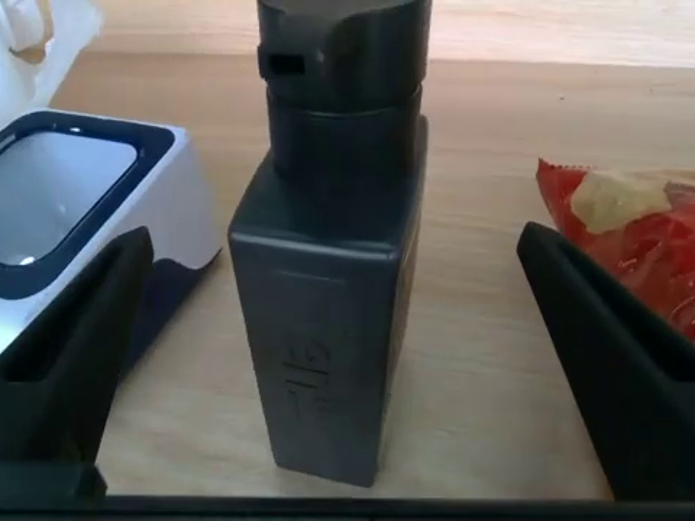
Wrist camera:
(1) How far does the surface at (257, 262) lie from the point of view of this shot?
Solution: About 0.090 m.
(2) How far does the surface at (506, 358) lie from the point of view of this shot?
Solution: About 0.196 m.
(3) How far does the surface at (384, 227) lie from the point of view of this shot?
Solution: About 0.087 m.
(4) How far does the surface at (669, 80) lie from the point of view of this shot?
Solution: About 0.379 m.
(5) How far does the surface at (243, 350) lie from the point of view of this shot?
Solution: About 0.192 m.
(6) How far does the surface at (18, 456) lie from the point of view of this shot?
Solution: About 0.059 m.
